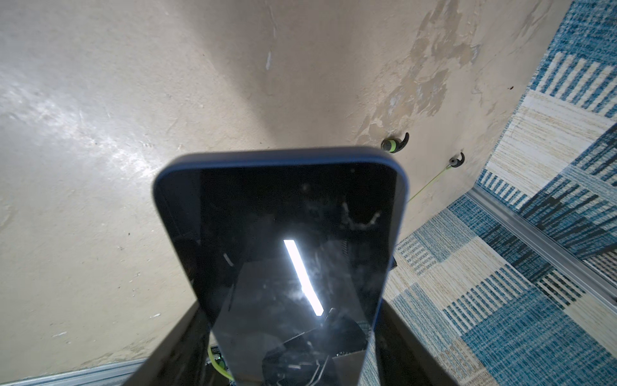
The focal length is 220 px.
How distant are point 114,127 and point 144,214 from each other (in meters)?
0.067

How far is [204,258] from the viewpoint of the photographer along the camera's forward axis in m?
0.070

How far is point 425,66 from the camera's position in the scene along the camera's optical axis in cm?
20.0

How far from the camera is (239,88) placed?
0.133 metres

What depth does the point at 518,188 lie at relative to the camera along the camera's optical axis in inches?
19.95

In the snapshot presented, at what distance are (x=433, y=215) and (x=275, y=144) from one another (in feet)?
2.006

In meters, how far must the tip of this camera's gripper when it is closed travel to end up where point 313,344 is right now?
0.017

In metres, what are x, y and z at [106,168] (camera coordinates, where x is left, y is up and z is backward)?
(0.113, 0.010, -0.126)

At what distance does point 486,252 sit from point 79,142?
79.9 centimetres

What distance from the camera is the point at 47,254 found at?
144 millimetres

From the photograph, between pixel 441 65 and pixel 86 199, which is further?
pixel 441 65

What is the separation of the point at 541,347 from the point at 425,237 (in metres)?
0.303

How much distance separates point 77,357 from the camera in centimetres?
23.5

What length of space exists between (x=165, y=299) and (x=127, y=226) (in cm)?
12.8

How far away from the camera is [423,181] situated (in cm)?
39.2

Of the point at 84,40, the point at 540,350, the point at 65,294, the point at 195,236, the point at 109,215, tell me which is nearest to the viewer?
the point at 195,236

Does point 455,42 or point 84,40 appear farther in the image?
point 455,42

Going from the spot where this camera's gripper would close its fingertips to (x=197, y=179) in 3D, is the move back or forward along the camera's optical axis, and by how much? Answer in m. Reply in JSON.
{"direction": "back", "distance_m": 0.038}

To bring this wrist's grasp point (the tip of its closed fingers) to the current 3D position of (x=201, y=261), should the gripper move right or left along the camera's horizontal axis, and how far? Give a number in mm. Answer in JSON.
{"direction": "left", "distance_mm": 33}

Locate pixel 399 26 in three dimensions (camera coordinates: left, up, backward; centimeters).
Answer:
(-7.5, 11.2, -15.9)

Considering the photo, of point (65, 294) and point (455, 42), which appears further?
point (455, 42)

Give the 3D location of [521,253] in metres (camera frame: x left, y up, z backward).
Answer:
(-0.568, -0.159, -0.550)

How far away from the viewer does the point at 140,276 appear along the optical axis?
200 mm

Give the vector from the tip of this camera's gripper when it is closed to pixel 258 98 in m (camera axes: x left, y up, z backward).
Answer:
(0.027, 0.106, -0.048)

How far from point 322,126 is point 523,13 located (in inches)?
9.42

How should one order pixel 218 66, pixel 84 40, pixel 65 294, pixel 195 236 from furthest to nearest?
pixel 65 294, pixel 218 66, pixel 84 40, pixel 195 236

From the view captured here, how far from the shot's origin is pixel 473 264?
0.584 m
